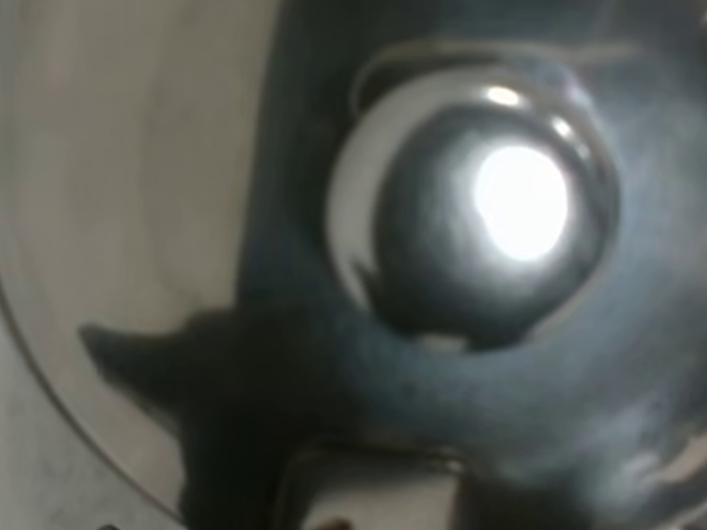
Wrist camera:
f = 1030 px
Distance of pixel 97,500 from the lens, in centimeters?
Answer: Approximately 18.5 cm.
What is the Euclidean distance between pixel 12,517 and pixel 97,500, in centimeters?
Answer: Approximately 1.7 cm.
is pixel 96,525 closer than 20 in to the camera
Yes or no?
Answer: Yes.
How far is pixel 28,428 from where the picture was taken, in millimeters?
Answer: Approximately 187 mm.
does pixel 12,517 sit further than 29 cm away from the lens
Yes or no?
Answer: No.
